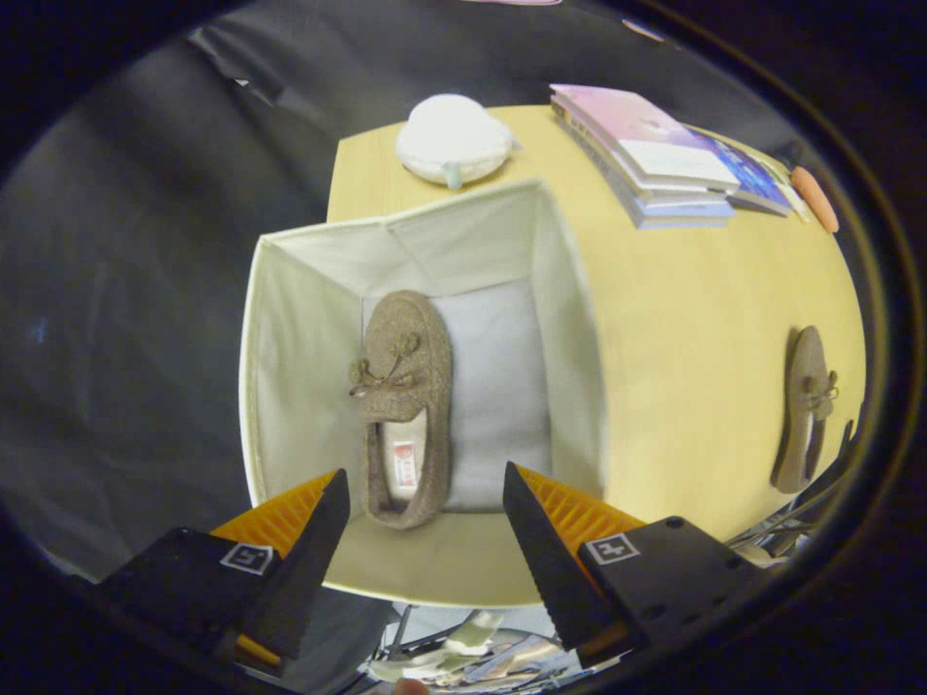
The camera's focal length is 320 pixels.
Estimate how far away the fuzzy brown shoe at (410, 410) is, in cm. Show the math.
Real size ≈ 8.0 cm
Opposite edges: (360, 410), (449, 410)
Size in pixels = 449 - 360 = 89 px
Distance = focal length * real size / size in pixels = 320 * 8.0 / 89 = 28.8 cm
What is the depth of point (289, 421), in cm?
21.1
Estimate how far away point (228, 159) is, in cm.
35.1
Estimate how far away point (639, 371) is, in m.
0.262
